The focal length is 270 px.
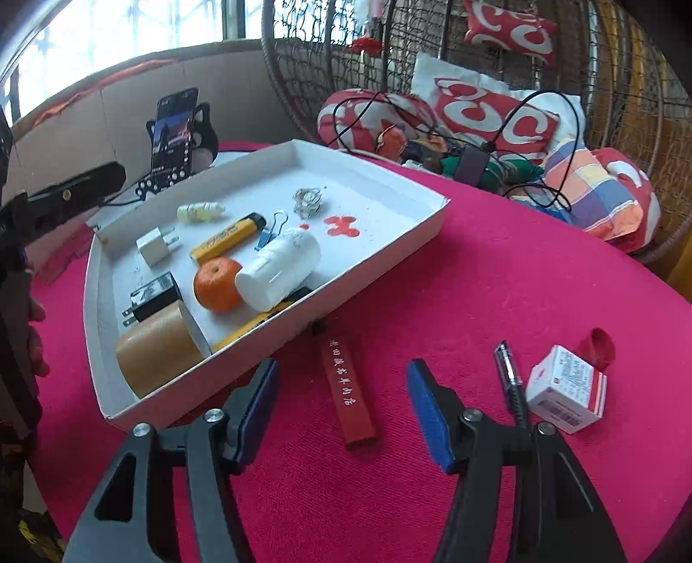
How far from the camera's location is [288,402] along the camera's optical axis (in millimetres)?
142

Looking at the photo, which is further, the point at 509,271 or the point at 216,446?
the point at 509,271

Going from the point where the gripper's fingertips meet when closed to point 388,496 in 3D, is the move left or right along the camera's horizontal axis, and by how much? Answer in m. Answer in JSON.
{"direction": "right", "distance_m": 0.022}

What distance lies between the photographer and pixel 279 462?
0.118 m

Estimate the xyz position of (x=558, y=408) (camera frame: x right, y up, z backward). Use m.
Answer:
(0.127, -0.068, -0.107)

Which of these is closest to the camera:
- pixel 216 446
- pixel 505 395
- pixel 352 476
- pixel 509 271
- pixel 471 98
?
pixel 216 446

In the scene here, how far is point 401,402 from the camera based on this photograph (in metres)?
0.141

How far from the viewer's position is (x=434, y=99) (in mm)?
573

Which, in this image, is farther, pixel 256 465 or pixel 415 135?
pixel 415 135

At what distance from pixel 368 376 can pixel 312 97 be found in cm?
57.1

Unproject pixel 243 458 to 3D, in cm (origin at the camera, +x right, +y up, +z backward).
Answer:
(-2.9, -4.9, -6.3)

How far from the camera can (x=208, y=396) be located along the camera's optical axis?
13.7cm

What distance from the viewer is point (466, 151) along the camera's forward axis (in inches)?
12.61

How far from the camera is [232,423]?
0.071 m

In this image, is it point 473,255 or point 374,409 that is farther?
point 473,255

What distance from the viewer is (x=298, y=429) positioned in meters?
0.131

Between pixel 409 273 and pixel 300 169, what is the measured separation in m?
0.237

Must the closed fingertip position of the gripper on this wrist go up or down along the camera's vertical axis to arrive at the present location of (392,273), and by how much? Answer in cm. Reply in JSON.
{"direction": "up", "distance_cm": 5.2}

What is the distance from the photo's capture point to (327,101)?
1.399 ft

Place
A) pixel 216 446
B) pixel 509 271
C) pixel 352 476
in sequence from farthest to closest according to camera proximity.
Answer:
pixel 509 271
pixel 352 476
pixel 216 446

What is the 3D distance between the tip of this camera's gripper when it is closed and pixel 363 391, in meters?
0.028

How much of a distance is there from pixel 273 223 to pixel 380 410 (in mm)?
202

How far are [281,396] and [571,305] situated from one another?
25.2cm

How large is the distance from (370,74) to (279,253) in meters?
0.733

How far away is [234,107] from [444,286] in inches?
25.99

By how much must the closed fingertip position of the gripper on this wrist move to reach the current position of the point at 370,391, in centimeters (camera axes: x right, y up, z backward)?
(1.4, -2.1, -1.7)

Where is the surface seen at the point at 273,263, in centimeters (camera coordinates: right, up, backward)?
(-4.4, 1.8, -16.4)
